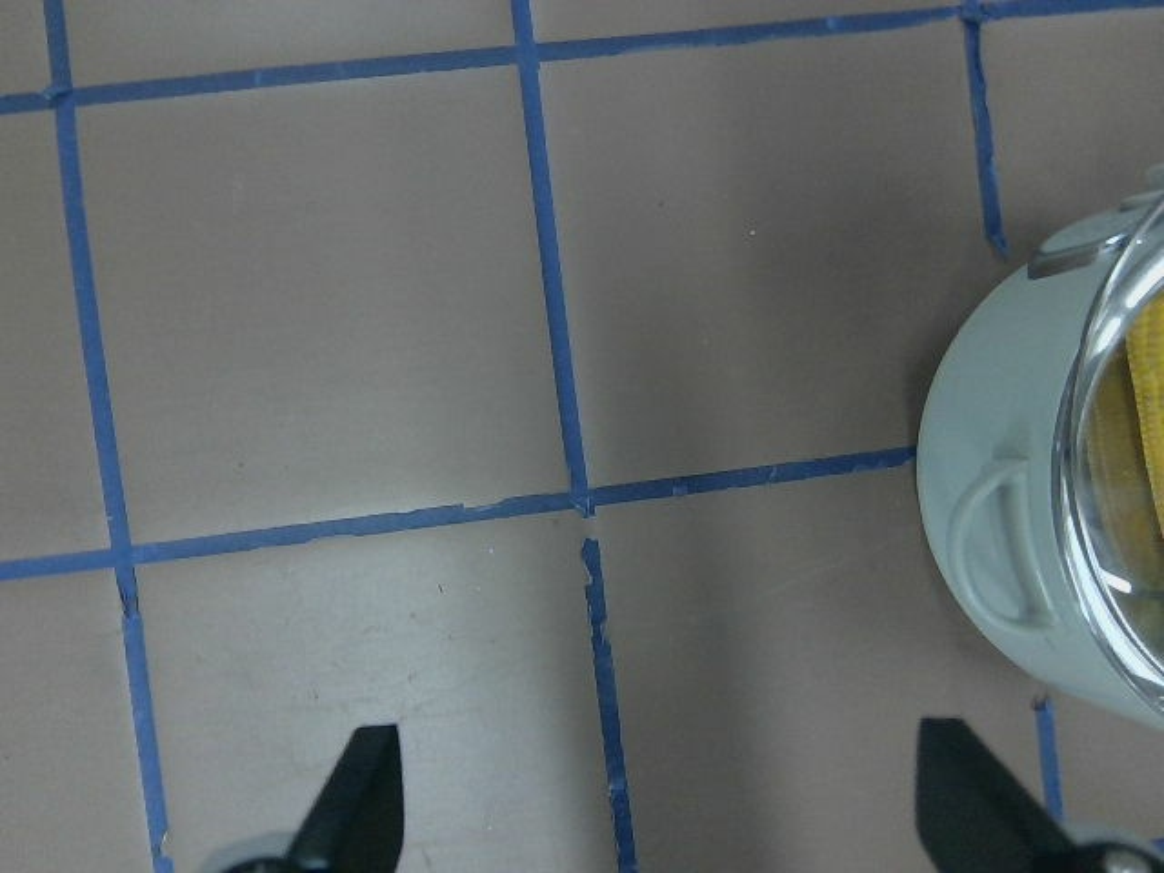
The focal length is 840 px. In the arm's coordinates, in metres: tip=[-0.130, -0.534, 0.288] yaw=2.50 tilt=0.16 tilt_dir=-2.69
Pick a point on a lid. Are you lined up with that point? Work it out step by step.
Lid: pixel (1110, 437)
Where the gripper would land: (576, 564)
Error right in the image: about 0.273 m
Error up in the image: about 0.061 m
Image right, in the arm's axes = (cos(yaw), sin(yaw)) = (cos(2.50), sin(2.50)) = (-0.801, 0.598)
Image up, in the arm's axes = (-sin(yaw), cos(yaw)) = (-0.598, -0.801)
Move = error right * image right + error up * image up = 0.273 * (-0.801, 0.598) + 0.061 * (-0.598, -0.801) = (-0.255, 0.114) m
New position = tip + move = (-0.130, -0.534) + (-0.255, 0.114) = (-0.385, -0.420) m
Distance to move = sqrt((-0.255)^2 + 0.114^2) = 0.279 m
Lined up (within 0.02 m)? 0.279 >= 0.02, so no
